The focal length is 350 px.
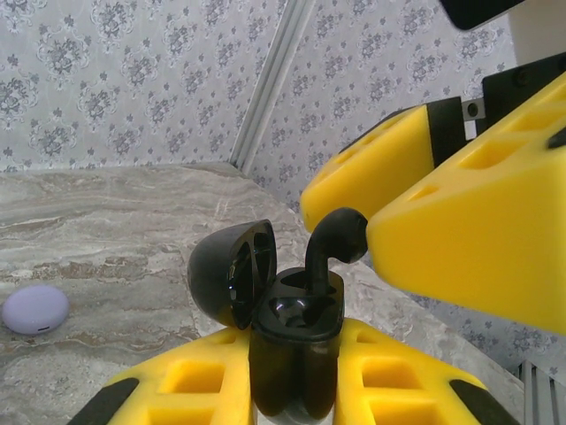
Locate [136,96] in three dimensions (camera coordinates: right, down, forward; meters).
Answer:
(-0.248, -0.198, 0.592)

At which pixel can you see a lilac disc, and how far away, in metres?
(34,311), 0.301 metres

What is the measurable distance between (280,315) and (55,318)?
318 millimetres

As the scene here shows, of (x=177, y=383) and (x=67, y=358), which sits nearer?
(x=177, y=383)

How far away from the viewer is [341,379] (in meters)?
0.061

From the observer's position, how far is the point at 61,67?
481 mm

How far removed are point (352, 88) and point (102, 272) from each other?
57.4cm

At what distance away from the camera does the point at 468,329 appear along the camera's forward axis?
0.643 m

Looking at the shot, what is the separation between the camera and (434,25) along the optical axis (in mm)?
609

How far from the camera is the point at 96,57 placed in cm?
50.9

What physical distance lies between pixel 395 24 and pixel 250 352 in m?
0.726

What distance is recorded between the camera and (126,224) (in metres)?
0.482

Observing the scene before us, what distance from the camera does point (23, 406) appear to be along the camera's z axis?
0.257 meters

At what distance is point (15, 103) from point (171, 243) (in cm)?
28.0

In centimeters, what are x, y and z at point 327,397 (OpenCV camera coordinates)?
(0.9, 3.6, 6.8)

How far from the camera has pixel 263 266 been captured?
3.46 inches

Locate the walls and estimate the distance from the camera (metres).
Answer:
(106, 80), 0.538 metres

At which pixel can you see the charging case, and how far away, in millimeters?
(297, 314), 76 millimeters

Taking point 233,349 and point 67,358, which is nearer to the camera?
point 233,349

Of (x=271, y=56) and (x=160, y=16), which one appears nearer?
(x=160, y=16)
